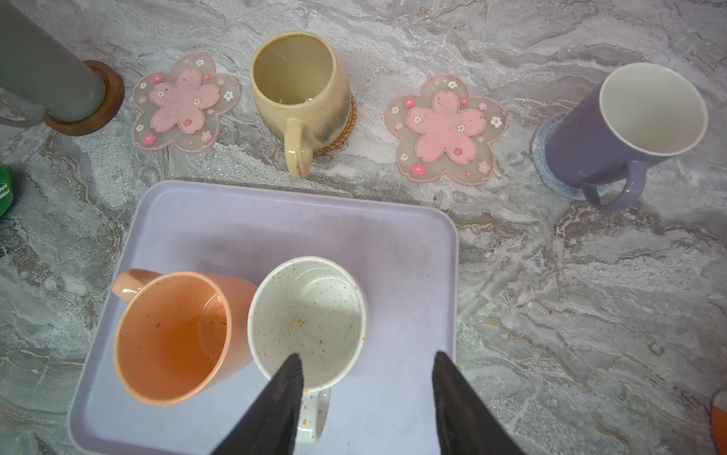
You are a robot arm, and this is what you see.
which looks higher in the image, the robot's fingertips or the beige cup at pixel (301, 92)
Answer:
In the image, the beige cup at pixel (301, 92) appears higher than the robot's fingertips.
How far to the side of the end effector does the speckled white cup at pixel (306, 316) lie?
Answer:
About 6.3 cm left.
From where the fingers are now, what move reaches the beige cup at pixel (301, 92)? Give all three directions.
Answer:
About 7.7 cm left, 8.2 cm up and 27.0 cm forward.
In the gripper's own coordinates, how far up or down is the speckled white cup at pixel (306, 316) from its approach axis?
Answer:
The up/down offset of the speckled white cup at pixel (306, 316) from the tool axis, in gripper coordinates, is 11.7 cm down.
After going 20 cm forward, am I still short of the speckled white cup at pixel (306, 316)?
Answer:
no
